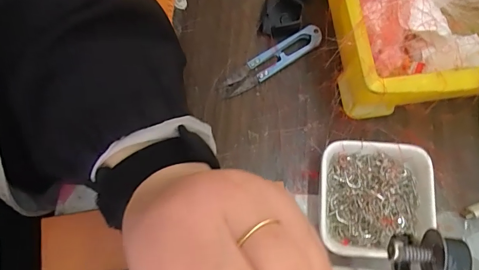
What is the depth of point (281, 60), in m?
0.33
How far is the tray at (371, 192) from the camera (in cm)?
28.8
